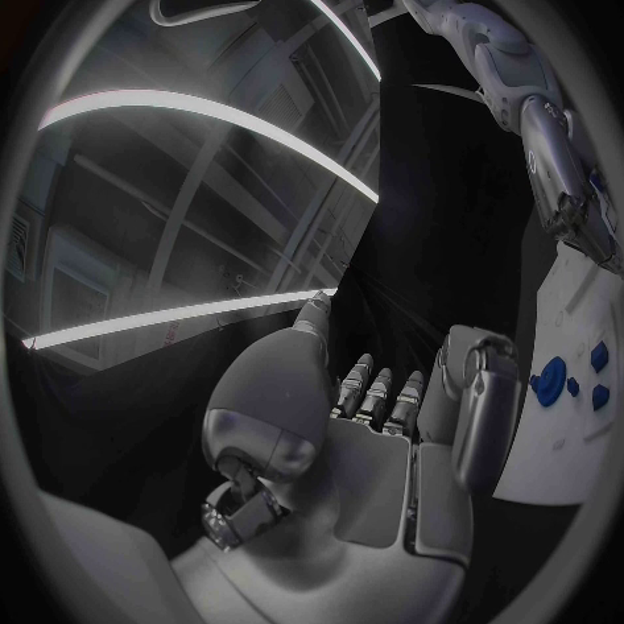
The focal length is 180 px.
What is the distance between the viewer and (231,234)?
2072 millimetres

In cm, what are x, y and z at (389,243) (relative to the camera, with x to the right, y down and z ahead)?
(64.6, -46.0, 136.0)

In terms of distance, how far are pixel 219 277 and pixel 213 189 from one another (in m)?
0.925

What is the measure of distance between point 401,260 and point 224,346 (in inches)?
51.48

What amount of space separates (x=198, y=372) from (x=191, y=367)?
46mm

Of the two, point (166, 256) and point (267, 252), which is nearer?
point (166, 256)

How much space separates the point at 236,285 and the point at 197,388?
75.84 inches

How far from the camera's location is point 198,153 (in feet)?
4.243

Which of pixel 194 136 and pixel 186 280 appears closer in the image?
pixel 194 136

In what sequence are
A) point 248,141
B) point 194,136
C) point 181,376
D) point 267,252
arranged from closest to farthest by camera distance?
point 181,376 → point 194,136 → point 248,141 → point 267,252

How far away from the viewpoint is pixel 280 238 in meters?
2.566

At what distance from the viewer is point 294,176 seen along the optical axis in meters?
2.293

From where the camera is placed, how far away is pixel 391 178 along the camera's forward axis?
1210 mm

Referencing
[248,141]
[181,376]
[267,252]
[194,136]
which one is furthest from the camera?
[267,252]

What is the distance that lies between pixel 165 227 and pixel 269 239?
139.9 cm

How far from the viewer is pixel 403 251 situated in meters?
1.260

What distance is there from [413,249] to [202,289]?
2.414 metres

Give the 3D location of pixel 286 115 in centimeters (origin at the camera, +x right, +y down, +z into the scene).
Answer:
(-33.2, -200.4, 174.4)

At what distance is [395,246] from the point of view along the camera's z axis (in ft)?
4.331

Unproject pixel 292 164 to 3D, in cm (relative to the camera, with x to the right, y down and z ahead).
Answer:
(-28.8, -167.2, 219.3)

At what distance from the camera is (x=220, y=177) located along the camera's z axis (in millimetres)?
1663

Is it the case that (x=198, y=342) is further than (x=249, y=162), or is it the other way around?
(x=249, y=162)

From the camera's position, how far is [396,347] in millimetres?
1040
